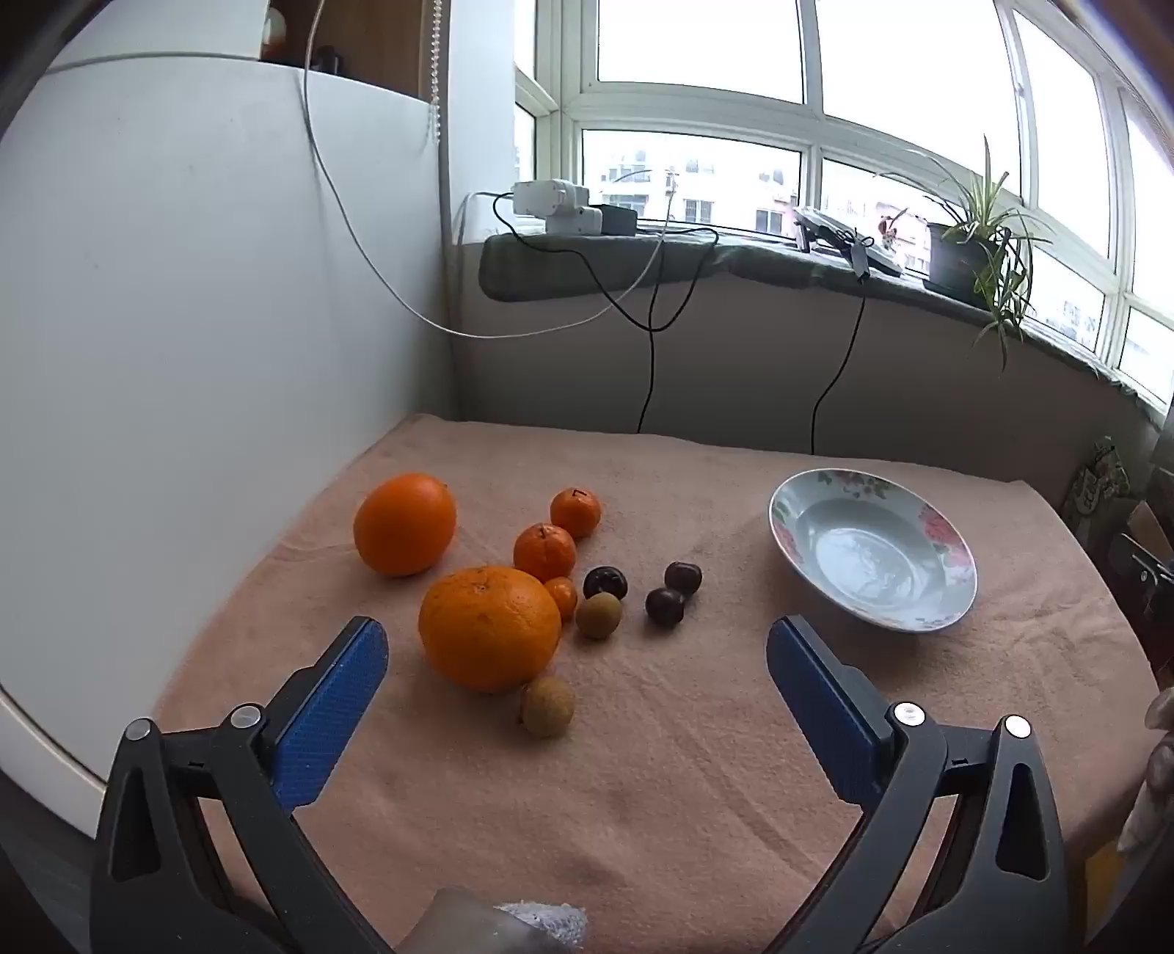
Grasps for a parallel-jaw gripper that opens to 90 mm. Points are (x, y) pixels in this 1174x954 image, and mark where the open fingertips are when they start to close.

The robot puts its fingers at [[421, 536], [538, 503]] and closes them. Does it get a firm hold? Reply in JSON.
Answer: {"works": false, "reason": "finger_hits_object"}

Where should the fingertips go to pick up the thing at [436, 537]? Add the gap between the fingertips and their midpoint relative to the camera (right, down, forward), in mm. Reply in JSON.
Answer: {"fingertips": [[349, 543], [466, 514]], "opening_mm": 86, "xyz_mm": [-117, 28, 294]}

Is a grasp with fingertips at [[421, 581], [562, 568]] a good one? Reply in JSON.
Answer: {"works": false, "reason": "misses"}

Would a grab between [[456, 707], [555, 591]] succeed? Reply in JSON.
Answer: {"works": true}

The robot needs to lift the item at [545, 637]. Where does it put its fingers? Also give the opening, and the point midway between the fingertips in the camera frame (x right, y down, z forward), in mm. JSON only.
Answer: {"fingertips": [[420, 674], [564, 609]], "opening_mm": 85, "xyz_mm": [-43, 80, 222]}

